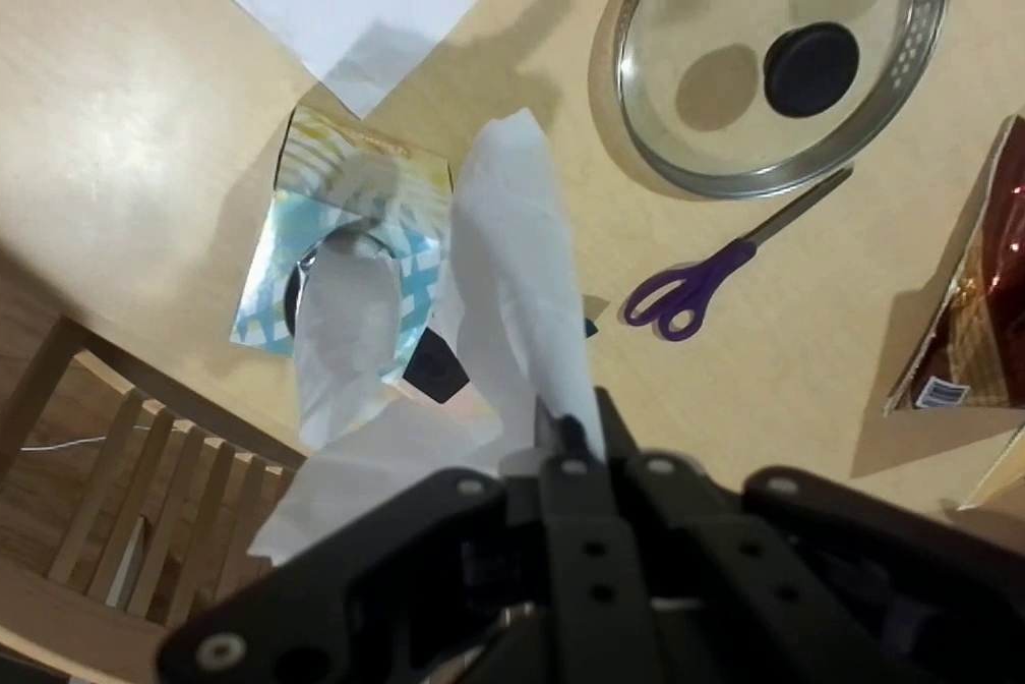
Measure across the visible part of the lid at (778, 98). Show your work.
Actual span ≈ 19.4 cm
Edge pixels: (619, 98), (905, 98)
Span in the image = 905 − 619 = 286 px
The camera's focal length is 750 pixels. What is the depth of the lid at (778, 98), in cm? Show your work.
Depth = focal length × actual span ÷ span in the image = 750 × 19.4 ÷ 286 = 50.9 cm
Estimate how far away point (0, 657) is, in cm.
219.7
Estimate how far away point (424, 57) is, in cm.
49.1
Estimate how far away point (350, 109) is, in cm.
50.9
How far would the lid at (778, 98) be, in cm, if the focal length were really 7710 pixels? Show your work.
Depth = focal length × actual span ÷ span in the image = 7710 × 19.4 ÷ 286 = 523.0 cm
